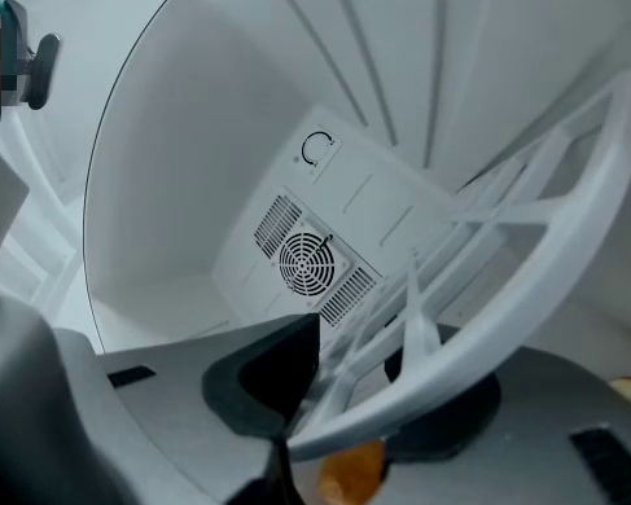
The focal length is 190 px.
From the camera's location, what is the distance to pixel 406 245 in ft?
0.634

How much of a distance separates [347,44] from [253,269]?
0.293 metres

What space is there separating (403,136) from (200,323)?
351mm

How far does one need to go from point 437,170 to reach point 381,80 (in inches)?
3.58

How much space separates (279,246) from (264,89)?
19.5 centimetres

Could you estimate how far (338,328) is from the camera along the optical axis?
24.7 centimetres

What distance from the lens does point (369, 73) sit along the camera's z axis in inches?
3.09

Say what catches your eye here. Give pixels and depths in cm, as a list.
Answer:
- round fan vent (305, 260): 24.1 cm

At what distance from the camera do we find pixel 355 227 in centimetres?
21.8

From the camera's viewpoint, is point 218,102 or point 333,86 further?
point 218,102

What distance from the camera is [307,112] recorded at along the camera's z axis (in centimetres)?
22.2

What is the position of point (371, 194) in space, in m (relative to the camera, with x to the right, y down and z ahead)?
(0.061, -0.064, 0.203)

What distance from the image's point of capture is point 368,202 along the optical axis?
0.206 meters

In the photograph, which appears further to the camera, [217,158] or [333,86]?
[217,158]

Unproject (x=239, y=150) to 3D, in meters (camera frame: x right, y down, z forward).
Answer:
(-0.098, -0.120, 0.219)

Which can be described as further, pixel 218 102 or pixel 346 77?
pixel 218 102

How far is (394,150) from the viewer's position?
171 millimetres

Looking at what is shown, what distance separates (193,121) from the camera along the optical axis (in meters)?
0.156
